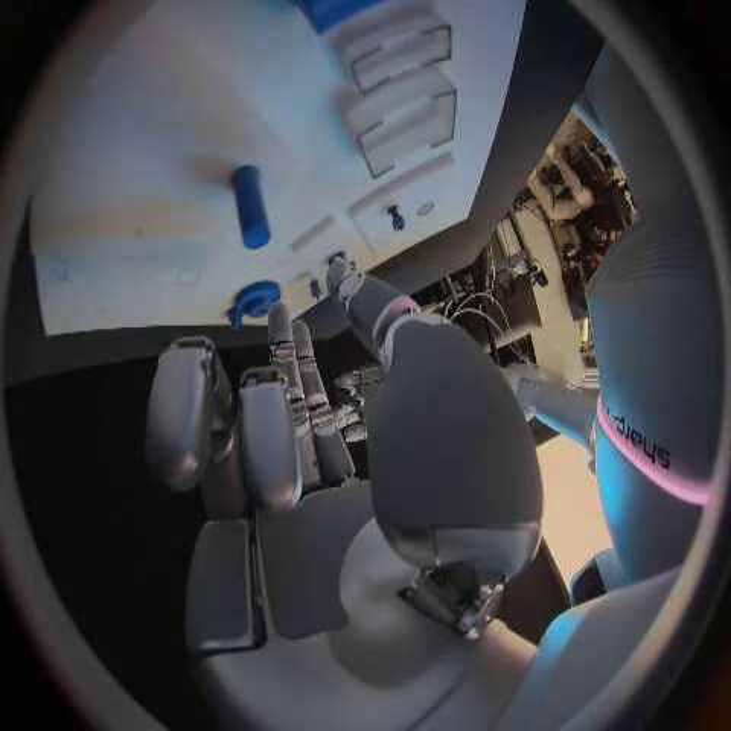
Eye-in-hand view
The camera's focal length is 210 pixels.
[request] How much distance separates the camera from pixel (x=428, y=197)? I need it in m.
[reply] 0.198 m
[request] How much distance separates the camera from pixel (x=276, y=230)? I need it in m.
[reply] 0.162 m
[request] How much distance separates the camera from pixel (x=421, y=248)? I need it in m.
[reply] 0.352 m
